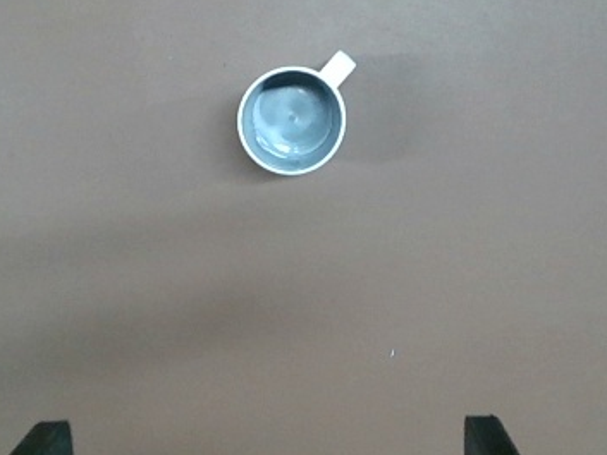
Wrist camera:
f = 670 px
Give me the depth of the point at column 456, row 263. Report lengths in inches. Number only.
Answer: 24.5
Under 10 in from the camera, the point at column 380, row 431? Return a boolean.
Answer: False
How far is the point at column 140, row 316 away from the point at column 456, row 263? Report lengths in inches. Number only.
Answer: 11.8
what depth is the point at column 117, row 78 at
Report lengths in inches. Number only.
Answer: 23.1
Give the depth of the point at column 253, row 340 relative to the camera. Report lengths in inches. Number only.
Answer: 25.1
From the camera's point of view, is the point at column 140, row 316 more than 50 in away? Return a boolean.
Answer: False
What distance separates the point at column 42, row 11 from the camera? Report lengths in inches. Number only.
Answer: 22.7
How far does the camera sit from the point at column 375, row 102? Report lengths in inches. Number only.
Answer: 23.3
